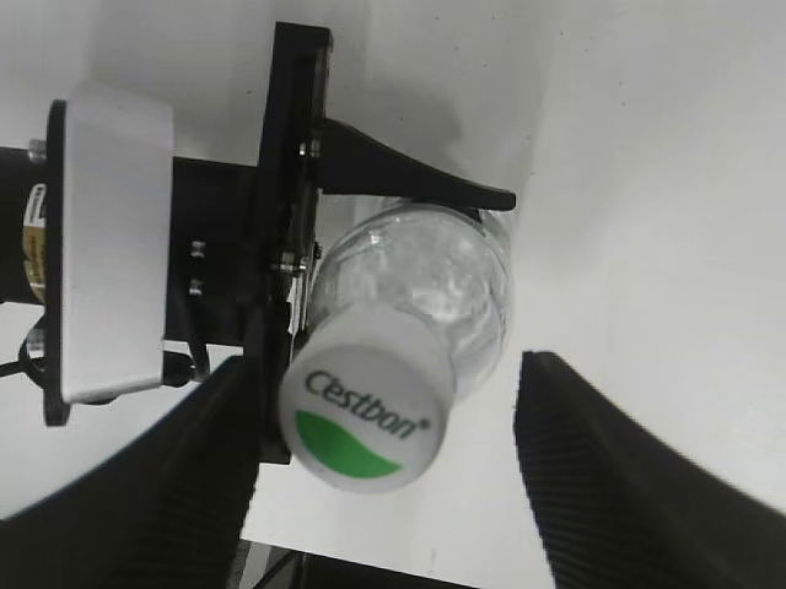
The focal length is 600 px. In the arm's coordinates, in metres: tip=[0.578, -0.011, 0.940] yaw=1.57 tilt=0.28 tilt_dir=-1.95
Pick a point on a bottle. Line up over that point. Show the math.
Bottle: at (381, 422)
Where the gripper would land: (390, 398)
Offset right in the picture ≈ 0.002 m
Offset up in the picture ≈ 0.003 m
Picture right, in the arm's axes = (cos(yaw), sin(yaw)) = (cos(1.57), sin(1.57)) = (0.001, 1.000)
Picture up, in the arm's axes = (-sin(yaw), cos(yaw)) = (-1.000, 0.001)
Move = offset right × picture right + offset up × picture up = 0.002 × (0.001, 1.000) + 0.003 × (-1.000, 0.001) = (-0.003, 0.002) m
Target = tip + move = (0.578, -0.011) + (-0.003, 0.002) = (0.575, -0.009) m
Length of the move = √((-0.003)² + 0.002²) = 0.004 m
Lined up before the move (within 0.02 m)? 0.004 < 0.02, so yes
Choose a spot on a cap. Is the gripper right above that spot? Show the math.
Cap: at (366, 395)
Where the gripper would land: (390, 398)
Offset right in the picture ≈ -0.001 m
Offset up in the picture ≈ 0.008 m
Picture right, in the arm's axes = (cos(yaw), sin(yaw)) = (cos(1.57), sin(1.57)) = (0.001, 1.000)
Picture up, in the arm's axes = (-sin(yaw), cos(yaw)) = (-1.000, 0.001)
Move = offset right × picture right + offset up × picture up = -0.001 × (0.001, 1.000) + 0.008 × (-1.000, 0.001) = (-0.008, -0.001) m
Target = tip + move = (0.578, -0.011) + (-0.008, -0.001) = (0.570, -0.012) m
Length of the move = √((-0.008)² + (-0.001)²) = 0.008 m
Lined up (within 0.02 m)? 0.008 < 0.02, so yes
